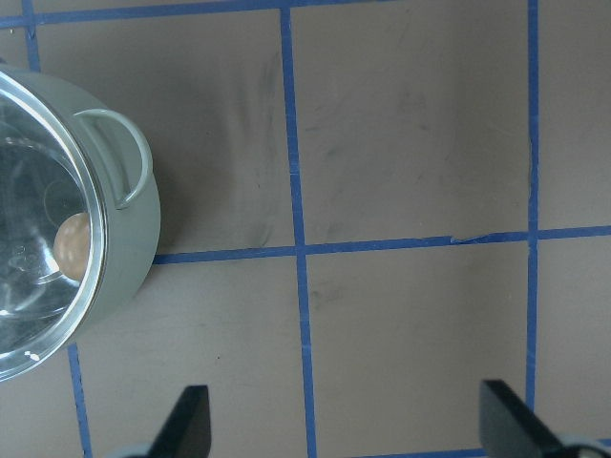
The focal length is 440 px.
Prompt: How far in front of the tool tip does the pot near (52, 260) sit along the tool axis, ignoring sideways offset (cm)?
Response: Roughly 24.2 cm.

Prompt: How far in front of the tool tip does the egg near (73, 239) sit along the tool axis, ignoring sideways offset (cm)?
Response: Roughly 21.3 cm.

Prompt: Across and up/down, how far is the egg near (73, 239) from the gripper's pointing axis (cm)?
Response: 20.9 cm left / 3.1 cm up.

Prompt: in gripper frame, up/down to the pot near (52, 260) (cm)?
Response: 0.8 cm up.

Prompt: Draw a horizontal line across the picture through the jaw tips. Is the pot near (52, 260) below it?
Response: No.

